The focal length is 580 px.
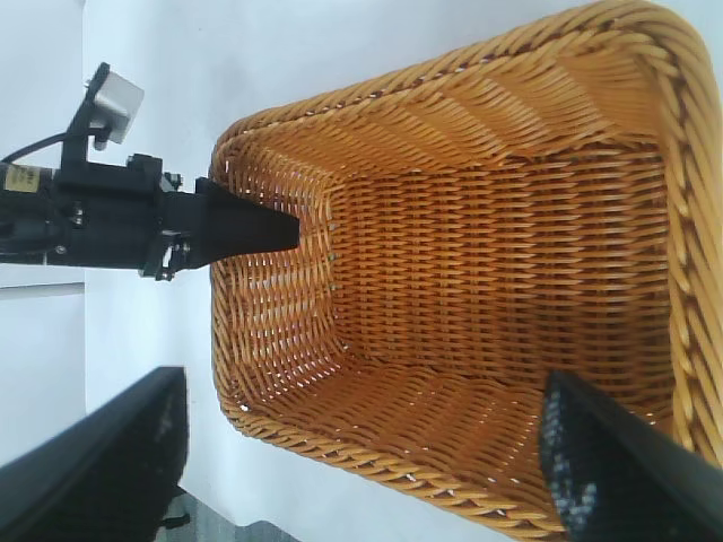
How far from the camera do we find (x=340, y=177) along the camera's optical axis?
1.228 feet

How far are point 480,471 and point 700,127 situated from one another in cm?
15.7

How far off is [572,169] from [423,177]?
8.7 cm

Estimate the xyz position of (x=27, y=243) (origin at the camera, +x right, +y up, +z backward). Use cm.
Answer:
(-15.8, 0.8, -26.9)

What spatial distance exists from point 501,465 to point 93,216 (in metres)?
0.221

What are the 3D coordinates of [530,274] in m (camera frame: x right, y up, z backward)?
(0.083, -0.008, -0.299)

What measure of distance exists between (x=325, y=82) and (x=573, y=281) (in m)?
0.216

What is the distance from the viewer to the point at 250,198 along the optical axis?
13.89 inches

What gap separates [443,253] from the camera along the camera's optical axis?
0.331 metres

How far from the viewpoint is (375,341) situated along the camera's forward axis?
36.6 cm

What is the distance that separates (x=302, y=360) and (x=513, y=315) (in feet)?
0.459

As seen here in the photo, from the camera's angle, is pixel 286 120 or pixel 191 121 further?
pixel 191 121

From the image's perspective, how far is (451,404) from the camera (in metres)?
0.305

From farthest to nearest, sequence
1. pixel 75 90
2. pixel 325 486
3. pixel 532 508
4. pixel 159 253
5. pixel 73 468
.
pixel 75 90 > pixel 325 486 > pixel 159 253 > pixel 532 508 > pixel 73 468

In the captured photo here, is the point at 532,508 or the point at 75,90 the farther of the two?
the point at 75,90

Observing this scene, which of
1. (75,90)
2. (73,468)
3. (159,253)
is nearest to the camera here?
(73,468)

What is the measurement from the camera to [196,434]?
1.797 feet

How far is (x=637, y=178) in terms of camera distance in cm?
26.1

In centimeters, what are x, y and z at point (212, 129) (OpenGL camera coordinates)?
(-13.2, 11.1, -49.2)

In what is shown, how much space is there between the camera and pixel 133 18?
57.9 cm

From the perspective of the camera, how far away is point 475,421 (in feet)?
0.933

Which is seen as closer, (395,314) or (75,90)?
(395,314)

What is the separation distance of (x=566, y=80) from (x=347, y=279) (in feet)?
0.649
